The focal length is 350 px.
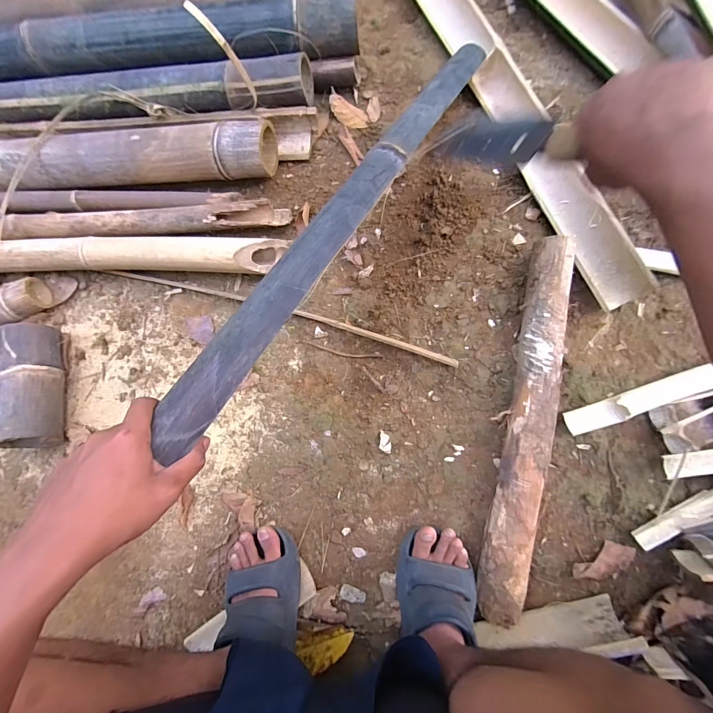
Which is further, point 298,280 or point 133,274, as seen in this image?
point 133,274

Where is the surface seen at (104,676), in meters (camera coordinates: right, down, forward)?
(-0.235, 0.299, 0.326)

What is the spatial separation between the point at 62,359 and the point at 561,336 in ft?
2.963

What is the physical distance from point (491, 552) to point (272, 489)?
0.373 metres

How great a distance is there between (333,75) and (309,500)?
2.756ft

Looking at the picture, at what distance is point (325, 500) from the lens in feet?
2.013

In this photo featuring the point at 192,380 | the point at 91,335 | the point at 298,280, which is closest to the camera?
the point at 192,380

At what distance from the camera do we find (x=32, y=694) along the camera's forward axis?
0.278 meters

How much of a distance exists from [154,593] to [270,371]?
0.430 m

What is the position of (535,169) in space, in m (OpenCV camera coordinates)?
(0.329, -0.345, 0.643)

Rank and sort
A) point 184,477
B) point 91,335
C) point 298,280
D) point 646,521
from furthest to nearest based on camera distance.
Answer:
point 91,335 > point 646,521 > point 298,280 > point 184,477

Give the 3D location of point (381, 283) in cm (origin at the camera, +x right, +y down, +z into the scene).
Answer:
(4.5, -13.3, 64.0)

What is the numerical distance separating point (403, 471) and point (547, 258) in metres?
0.423

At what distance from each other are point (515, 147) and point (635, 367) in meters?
0.412

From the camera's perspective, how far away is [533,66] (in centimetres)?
72.2

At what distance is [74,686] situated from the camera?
302mm

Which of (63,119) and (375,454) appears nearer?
(375,454)

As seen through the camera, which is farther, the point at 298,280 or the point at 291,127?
the point at 291,127

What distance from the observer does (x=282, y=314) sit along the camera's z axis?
37.1 centimetres

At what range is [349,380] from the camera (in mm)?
627

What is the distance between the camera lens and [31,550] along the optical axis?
0.723ft

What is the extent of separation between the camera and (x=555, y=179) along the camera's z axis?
625 mm

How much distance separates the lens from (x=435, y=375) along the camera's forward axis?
2.014ft
